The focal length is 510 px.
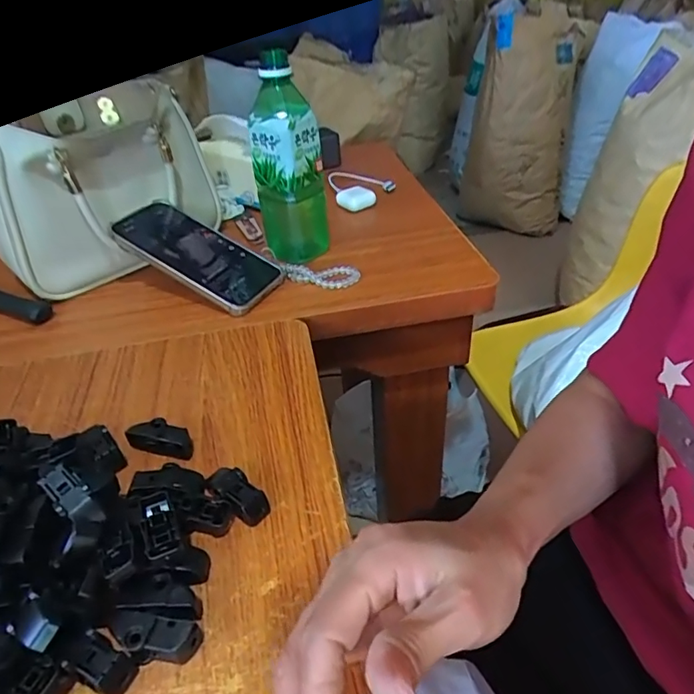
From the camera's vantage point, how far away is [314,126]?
0.493 m

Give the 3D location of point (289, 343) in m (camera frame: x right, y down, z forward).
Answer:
(-0.050, -0.003, 0.444)

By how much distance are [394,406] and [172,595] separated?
1.287 ft

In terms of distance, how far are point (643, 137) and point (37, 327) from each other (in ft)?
3.787

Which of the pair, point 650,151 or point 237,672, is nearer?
point 237,672

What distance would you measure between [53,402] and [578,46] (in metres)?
1.761

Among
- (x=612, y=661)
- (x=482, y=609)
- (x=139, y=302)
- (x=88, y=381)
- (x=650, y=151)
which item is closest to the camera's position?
(x=482, y=609)

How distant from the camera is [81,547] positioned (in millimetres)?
275

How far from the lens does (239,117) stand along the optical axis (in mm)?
659

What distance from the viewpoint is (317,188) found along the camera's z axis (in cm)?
52.6

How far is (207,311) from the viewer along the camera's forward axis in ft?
1.640

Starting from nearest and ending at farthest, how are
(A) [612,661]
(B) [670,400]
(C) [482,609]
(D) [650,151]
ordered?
(C) [482,609] < (B) [670,400] < (A) [612,661] < (D) [650,151]

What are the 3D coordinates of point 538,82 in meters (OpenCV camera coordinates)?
(0.557, -0.771, 1.500)

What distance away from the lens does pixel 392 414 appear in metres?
0.638

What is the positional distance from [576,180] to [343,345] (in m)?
1.500

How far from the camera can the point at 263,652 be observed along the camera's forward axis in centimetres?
25.9

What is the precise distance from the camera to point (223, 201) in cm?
68.4

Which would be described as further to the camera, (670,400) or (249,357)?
(249,357)

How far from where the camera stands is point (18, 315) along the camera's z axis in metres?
0.509

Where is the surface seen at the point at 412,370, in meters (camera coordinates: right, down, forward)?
(0.074, 0.026, 0.576)

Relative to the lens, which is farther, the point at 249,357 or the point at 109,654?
the point at 249,357

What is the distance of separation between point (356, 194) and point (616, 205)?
752 mm

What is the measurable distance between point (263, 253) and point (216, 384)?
0.197 metres
